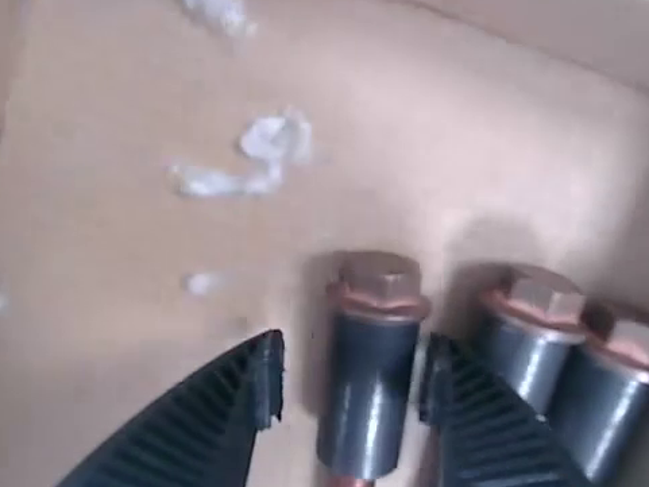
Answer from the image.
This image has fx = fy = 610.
Input: What's the depth to the cardboard box located at (84,198) in cm? Answer in a sentence.
Output: I'd estimate 14.1 centimetres.
Input: What's the depth to the spot at pixel (124,378) in cm? Answer in a sentence.
Output: I'd estimate 15.2 centimetres.
Input: What's the depth to the spot at pixel (34,328) in cm? Answer in a sentence.
Output: I'd estimate 14.9 centimetres.
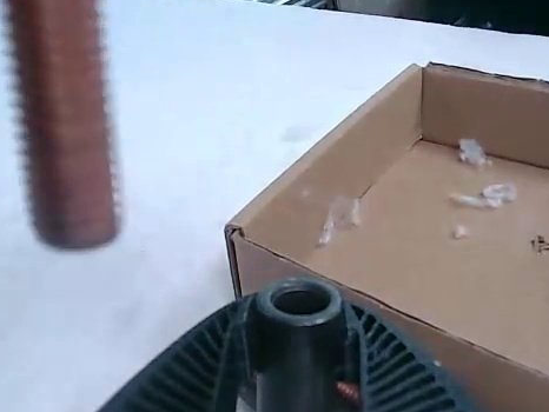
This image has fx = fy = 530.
Input: What's the depth to the spot at pixel (192,210) in cm? Answer in a sentence.
Output: I'd estimate 28.3 centimetres.
Input: What's the depth to the sleeve located at (299,367) in cm? Answer in a sentence.
Output: I'd estimate 11.7 centimetres.
Input: What's the depth to the spot at pixel (218,278) in cm? Answer in a sentence.
Output: I'd estimate 23.7 centimetres.
